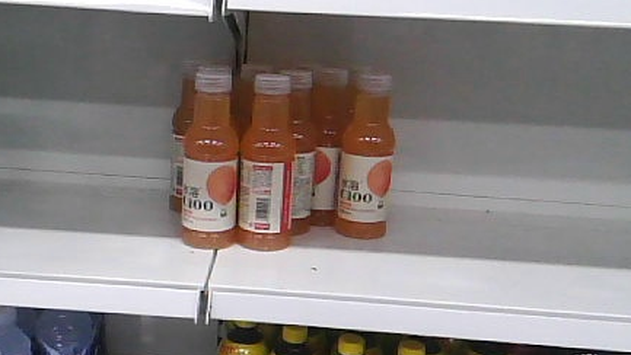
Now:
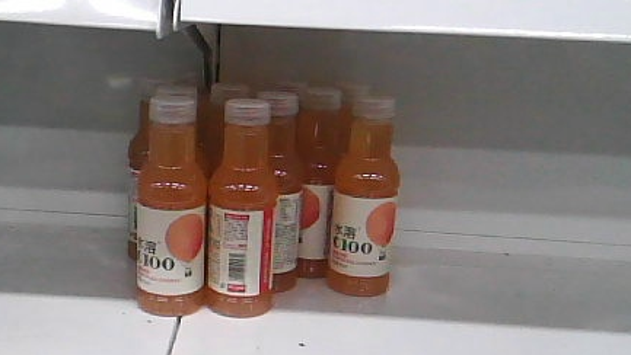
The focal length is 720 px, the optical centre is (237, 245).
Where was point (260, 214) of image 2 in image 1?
[281, 166]
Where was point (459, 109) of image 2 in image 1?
[448, 88]
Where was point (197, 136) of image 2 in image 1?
[231, 105]
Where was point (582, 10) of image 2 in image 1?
[523, 1]
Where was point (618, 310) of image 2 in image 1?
[575, 251]
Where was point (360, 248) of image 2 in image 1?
[362, 197]
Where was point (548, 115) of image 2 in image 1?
[522, 93]
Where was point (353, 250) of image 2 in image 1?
[356, 200]
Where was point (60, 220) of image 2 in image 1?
[111, 182]
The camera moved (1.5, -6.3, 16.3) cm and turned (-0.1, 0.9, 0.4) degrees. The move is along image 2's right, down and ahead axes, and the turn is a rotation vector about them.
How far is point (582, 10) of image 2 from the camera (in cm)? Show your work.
Same point in image 1: (523, 1)
Lens distortion: small
Without the rotation = (523, 1) rotated by (0.1, -0.9, -0.4) degrees = (508, -1)
Parallax in x = 508 - 582 = -74 px
Pixels from centre = 508 - 237 = 271 px
Depth = (focal length * move right - pixels from centre * move ahead) / parallax = (720 * 1.5 - 271 * 16.3) / (-74) = (1080 - 4417.3) / (-74) = -3337.3 / (-74) = 45.1 cm
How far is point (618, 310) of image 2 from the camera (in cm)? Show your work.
Same point in image 1: (575, 251)
Lens distortion: small
Without the rotation = (575, 251) rotated by (0.1, -0.9, -0.4) degrees = (561, 247)
Parallax in y = 247 - 310 = -63 px
Pixels from centre = 247 - 245 = 2 px
Depth = (focal length * move down - pixels from centre * move ahead) / parallax = (720 * (-6.3) - 2 * 16.3) / (-63) = (-4536 - 32.6) / (-63) = -4568.6 / (-63) = 72.5 cm
